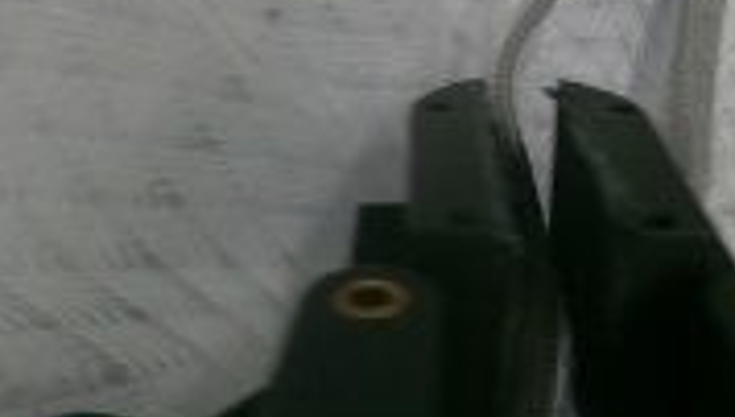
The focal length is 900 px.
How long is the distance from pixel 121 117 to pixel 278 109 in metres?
0.03

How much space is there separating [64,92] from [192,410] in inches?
2.00

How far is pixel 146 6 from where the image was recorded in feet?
0.41

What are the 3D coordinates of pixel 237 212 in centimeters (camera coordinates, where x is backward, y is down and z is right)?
(-10.1, 0.0, -1.4)

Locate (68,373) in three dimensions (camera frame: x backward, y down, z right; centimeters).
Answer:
(-10.2, 1.7, -3.2)

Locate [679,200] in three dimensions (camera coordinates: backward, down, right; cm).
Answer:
(-7.9, -0.1, 2.8)

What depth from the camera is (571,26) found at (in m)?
0.12

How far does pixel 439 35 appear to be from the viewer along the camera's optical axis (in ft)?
0.37

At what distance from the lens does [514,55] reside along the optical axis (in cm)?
11.3

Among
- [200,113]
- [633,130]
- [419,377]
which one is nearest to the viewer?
[419,377]

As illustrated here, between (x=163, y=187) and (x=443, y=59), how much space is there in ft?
0.12

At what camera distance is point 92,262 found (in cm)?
11.1

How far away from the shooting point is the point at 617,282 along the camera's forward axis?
76mm

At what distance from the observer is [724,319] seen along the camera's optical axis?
6.8cm

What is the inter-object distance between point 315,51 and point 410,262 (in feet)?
0.13

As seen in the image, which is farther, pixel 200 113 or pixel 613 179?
pixel 200 113

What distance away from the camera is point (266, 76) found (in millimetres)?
108

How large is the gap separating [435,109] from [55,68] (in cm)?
5.6

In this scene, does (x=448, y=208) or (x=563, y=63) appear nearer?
(x=448, y=208)

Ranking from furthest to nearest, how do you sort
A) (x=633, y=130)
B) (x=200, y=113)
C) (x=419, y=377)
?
(x=200, y=113) → (x=633, y=130) → (x=419, y=377)

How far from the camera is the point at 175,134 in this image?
0.12 m

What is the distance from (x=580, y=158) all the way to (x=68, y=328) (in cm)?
6.4

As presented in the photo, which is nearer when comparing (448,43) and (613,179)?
(613,179)
